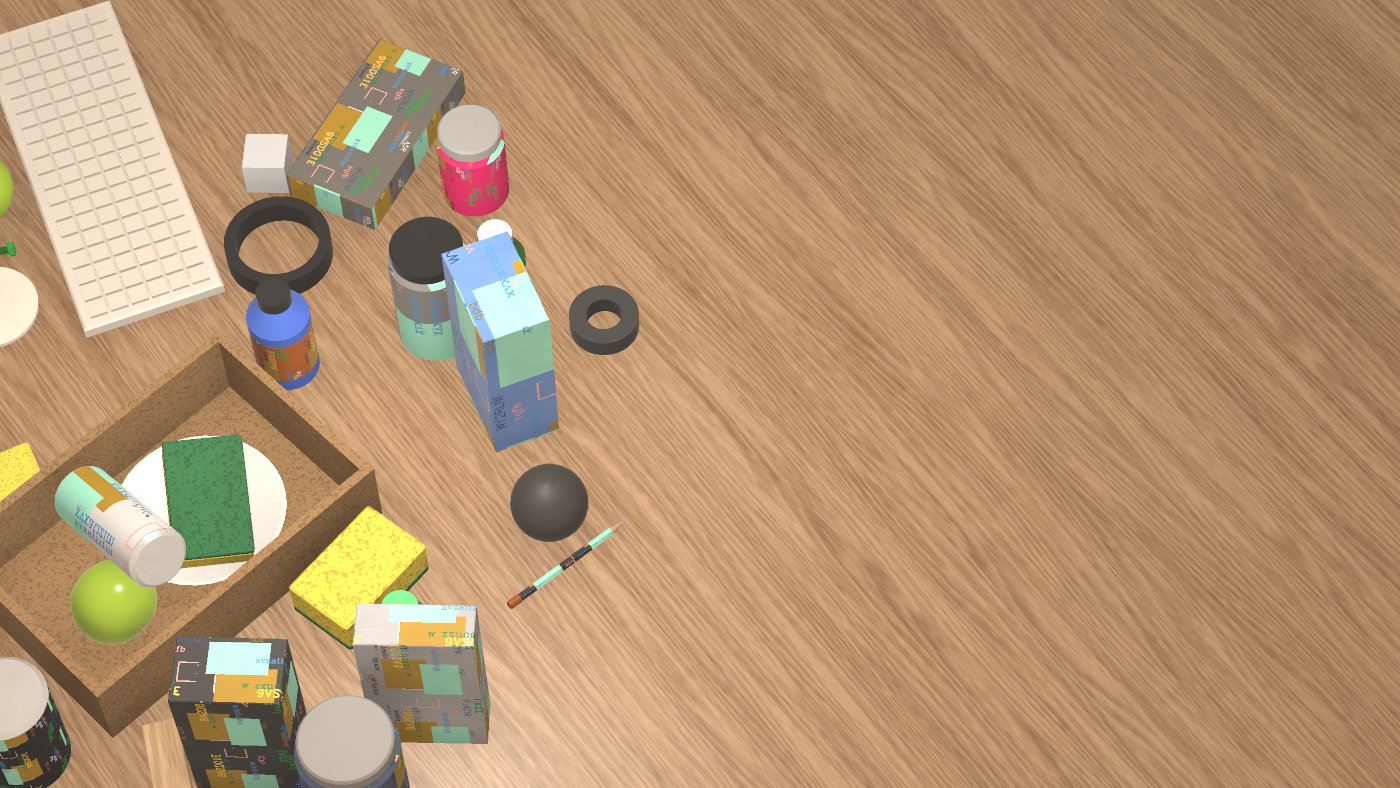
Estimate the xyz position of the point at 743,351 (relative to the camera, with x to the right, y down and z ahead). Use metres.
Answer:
(0.039, -0.038, 2.715)

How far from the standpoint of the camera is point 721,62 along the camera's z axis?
113.73 inches

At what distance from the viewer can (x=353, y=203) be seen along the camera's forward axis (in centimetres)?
276.5

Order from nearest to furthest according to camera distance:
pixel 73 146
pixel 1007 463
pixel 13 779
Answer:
pixel 13 779 → pixel 1007 463 → pixel 73 146

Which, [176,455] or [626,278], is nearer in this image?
[176,455]

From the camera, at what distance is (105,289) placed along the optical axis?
273.4 centimetres

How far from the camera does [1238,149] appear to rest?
2.83 metres

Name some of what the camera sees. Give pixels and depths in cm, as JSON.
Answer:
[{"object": "sponge", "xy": [209, 499], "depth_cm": 254.6}, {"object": "box", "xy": [376, 134], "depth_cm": 280.2}]

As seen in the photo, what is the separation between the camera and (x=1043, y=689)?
253.4 cm

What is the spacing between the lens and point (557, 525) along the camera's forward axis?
2567 mm

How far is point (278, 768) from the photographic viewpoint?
2451 millimetres

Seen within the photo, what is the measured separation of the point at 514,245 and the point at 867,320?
1.071ft

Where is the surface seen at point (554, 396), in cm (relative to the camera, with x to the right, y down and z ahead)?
(-12.5, 0.2, 262.3)

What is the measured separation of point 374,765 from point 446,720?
0.12 metres

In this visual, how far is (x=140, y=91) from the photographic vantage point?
9.372 ft

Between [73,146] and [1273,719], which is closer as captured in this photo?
[1273,719]

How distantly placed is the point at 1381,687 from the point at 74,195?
1.24 m

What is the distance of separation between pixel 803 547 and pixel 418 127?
1.805 feet
